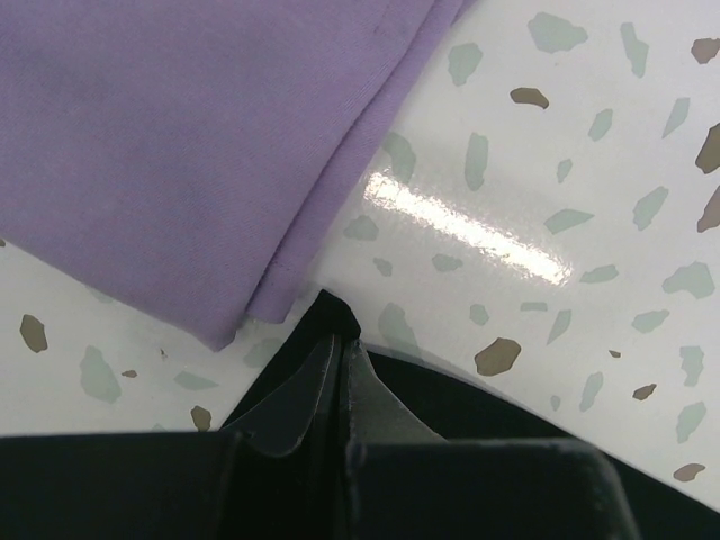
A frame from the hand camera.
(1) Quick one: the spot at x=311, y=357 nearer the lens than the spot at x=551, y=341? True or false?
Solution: true
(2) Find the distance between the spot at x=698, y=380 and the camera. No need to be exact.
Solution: 18 centimetres
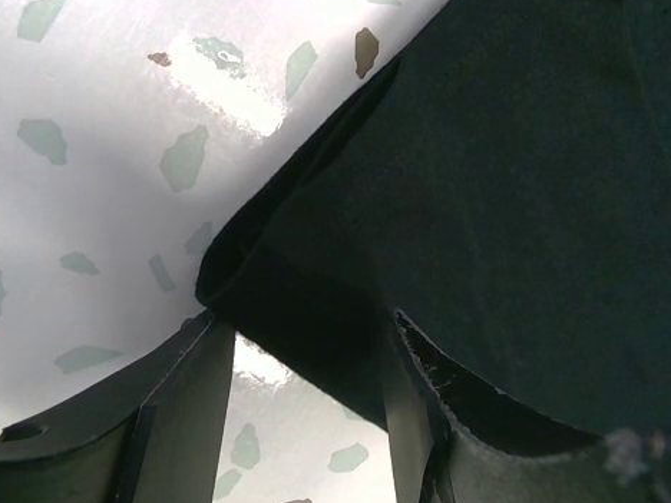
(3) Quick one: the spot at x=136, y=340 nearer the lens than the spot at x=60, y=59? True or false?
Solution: false
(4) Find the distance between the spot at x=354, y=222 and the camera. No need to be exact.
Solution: 15 centimetres
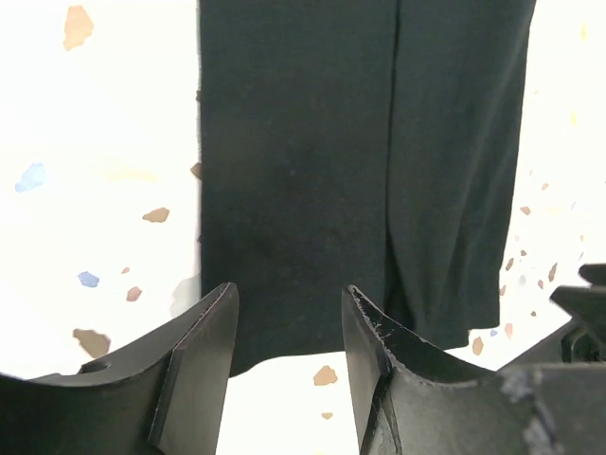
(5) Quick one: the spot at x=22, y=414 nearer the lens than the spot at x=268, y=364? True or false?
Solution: true
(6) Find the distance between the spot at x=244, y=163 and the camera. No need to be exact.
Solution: 19 centimetres
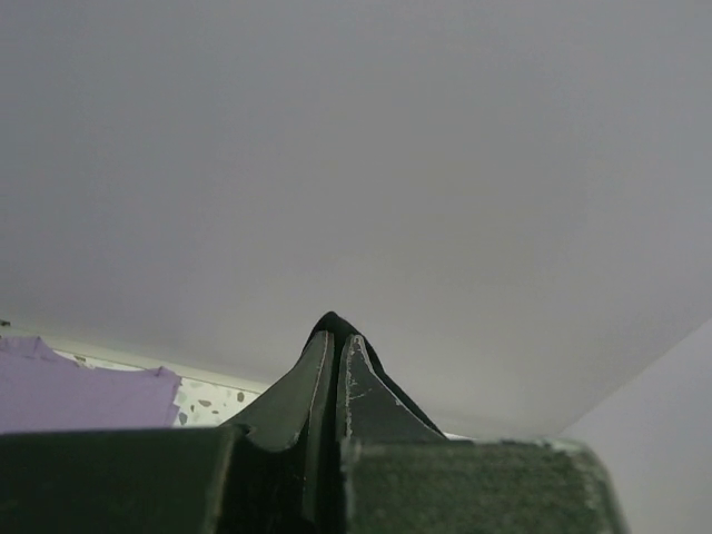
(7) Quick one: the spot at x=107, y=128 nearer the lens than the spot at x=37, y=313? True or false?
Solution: true
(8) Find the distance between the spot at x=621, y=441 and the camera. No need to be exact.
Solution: 91 centimetres
